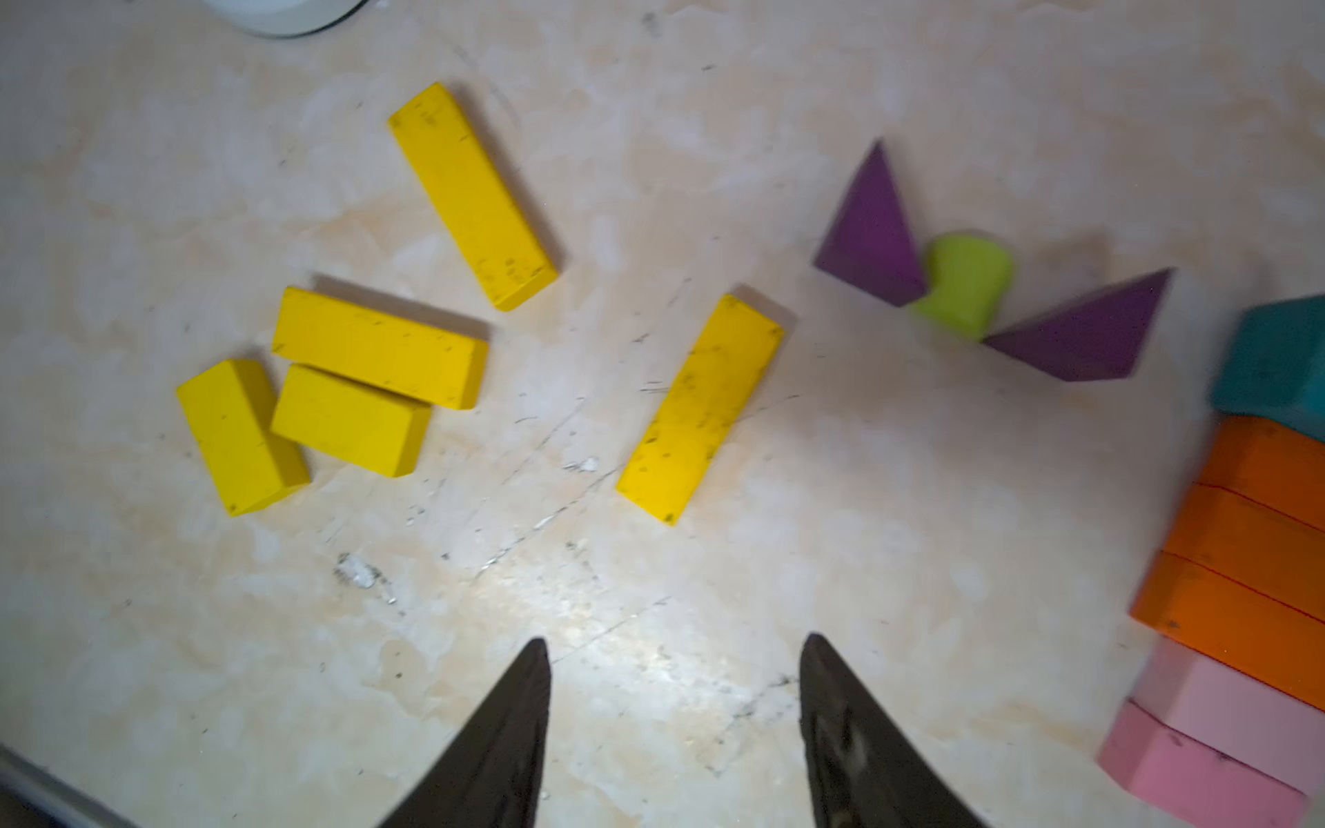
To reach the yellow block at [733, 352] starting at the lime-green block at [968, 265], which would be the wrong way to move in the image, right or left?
Right

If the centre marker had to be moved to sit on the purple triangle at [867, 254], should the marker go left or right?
Right

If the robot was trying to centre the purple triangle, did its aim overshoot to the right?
No

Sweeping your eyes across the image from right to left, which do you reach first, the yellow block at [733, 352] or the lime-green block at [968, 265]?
The lime-green block

